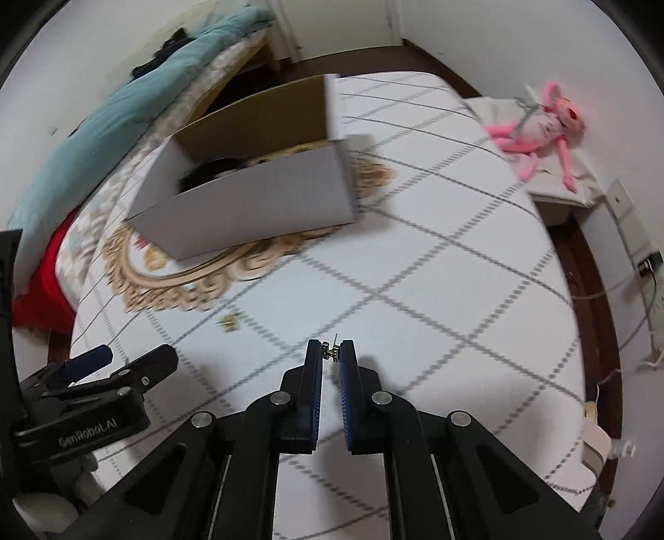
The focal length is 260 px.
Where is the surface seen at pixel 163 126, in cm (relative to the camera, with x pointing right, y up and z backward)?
(-42.7, 39.8, -45.8)

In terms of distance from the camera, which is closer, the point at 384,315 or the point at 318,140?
the point at 384,315

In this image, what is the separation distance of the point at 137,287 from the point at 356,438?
26.1 centimetres

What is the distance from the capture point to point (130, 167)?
0.386 m

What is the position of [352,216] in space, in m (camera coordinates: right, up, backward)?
(0.015, 0.045, -0.171)

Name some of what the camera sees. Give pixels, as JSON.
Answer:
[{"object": "small earring", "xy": [331, 353]}]

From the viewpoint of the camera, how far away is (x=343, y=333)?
14.9cm

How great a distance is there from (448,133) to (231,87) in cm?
217.6

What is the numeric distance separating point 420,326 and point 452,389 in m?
0.042

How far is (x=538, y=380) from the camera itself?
106 mm

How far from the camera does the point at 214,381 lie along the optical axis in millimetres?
154

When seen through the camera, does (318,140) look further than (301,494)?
Yes

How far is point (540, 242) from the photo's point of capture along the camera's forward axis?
5.38 inches

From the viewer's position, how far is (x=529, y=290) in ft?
0.421

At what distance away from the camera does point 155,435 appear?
14.4 cm

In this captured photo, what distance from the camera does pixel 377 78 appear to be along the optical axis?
0.276m

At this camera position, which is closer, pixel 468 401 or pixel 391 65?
pixel 468 401

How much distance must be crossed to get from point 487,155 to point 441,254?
12.1 centimetres
